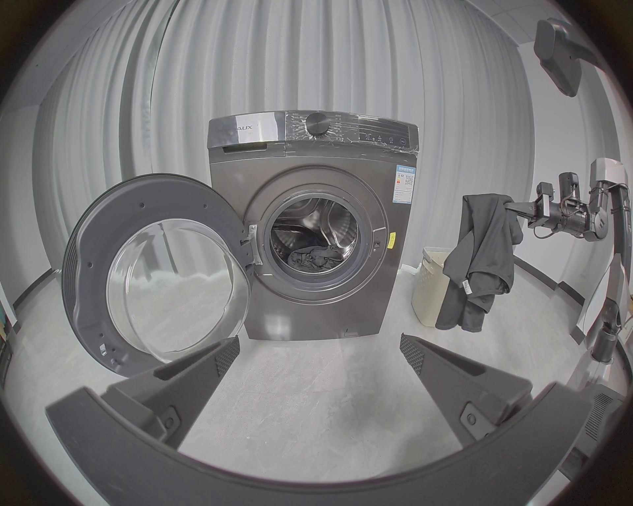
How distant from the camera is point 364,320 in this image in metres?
0.667

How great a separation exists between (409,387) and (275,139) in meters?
0.910

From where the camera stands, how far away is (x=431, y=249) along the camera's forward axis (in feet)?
2.661

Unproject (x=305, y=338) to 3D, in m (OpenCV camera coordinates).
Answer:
(-0.046, 0.367, 0.689)

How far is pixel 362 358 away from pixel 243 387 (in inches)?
18.94

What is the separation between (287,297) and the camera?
0.591 meters

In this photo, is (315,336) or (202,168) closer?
(315,336)

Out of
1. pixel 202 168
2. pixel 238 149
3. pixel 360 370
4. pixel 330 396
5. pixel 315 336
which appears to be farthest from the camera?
pixel 202 168

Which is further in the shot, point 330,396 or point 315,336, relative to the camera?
point 315,336

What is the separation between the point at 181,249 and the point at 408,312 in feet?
4.753

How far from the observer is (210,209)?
0.325 m

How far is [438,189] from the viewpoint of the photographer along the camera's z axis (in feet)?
3.478

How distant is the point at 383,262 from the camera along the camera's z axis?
0.552 metres

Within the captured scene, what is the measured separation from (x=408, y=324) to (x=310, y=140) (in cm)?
90.2

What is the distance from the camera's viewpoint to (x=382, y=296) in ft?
2.033

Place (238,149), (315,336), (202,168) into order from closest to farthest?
1. (238,149)
2. (315,336)
3. (202,168)

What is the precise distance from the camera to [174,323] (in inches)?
27.77

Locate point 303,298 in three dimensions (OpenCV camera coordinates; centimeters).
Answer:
(-4.6, 16.2, 59.6)

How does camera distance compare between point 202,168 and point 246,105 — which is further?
point 202,168

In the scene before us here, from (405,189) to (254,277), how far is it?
542 millimetres

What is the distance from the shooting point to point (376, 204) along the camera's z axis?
47.3cm

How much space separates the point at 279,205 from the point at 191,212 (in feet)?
0.741

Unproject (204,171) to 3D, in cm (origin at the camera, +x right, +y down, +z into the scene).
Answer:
(-67.1, -49.1, 86.2)
